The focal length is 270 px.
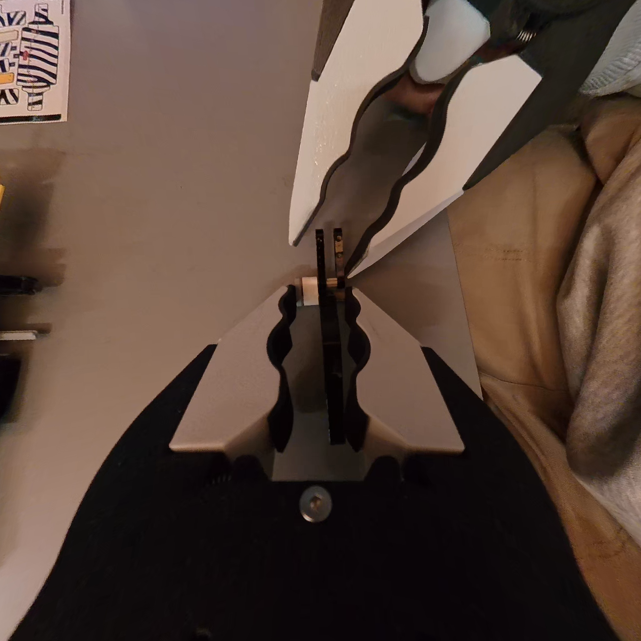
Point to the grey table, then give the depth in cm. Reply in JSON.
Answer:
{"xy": [173, 208], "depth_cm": 16.1}

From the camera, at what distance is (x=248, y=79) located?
183mm

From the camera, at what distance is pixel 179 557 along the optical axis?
1.71 inches

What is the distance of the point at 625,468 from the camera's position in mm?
124

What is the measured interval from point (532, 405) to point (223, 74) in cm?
32.1

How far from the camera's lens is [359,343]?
0.340ft

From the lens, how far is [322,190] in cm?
11.7

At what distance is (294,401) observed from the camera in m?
0.14

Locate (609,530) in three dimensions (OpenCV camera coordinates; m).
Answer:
(0.174, 0.127, 0.162)

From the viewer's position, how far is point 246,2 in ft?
0.65

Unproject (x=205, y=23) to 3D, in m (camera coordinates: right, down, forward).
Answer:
(-0.082, -0.211, 0.191)

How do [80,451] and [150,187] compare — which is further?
[150,187]

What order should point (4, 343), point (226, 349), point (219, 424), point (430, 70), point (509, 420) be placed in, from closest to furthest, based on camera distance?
point (219, 424)
point (226, 349)
point (430, 70)
point (4, 343)
point (509, 420)

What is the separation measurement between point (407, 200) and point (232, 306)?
4.04 inches

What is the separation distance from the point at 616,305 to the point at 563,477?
0.389 ft

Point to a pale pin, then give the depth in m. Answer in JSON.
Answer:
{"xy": [309, 285], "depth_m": 0.143}

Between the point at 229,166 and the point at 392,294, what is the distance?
0.13 metres

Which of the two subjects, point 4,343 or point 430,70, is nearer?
point 430,70

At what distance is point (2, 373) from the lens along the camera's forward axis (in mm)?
130
